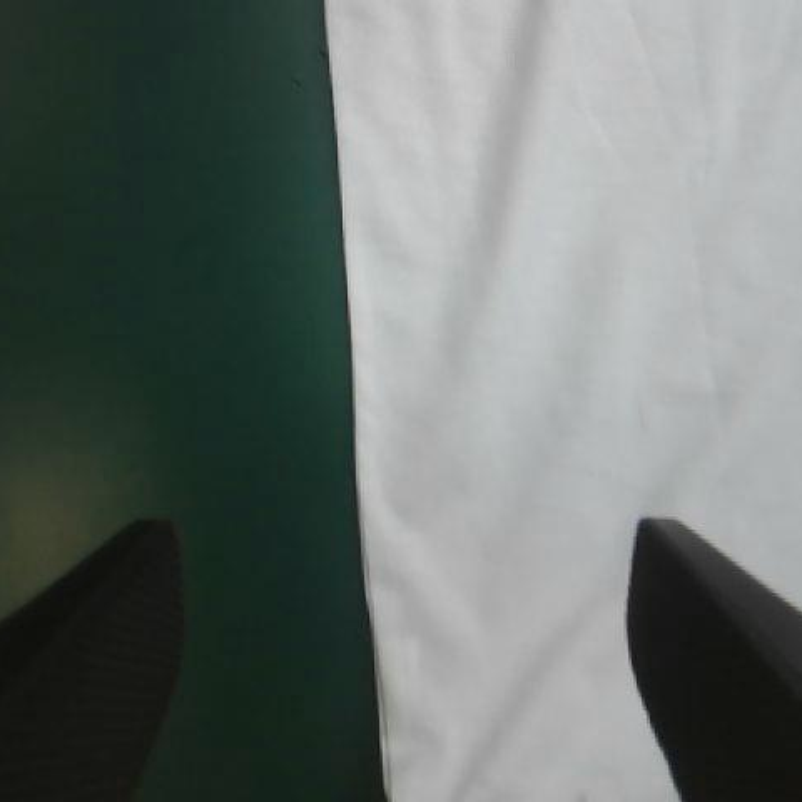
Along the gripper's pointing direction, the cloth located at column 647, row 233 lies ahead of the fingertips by 17.4 cm.
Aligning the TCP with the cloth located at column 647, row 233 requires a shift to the right.
